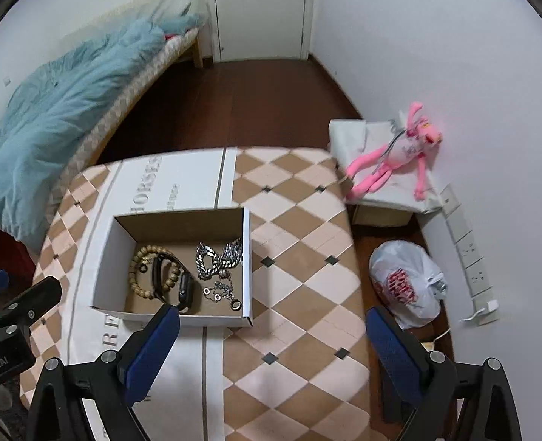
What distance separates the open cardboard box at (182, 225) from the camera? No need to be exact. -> About 28 centimeters.
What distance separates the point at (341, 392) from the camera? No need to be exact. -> About 20 centimeters.
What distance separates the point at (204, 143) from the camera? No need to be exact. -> About 112 centimeters.
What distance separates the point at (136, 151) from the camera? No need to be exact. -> About 111 centimeters.
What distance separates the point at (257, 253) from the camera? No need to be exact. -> About 30 centimeters.
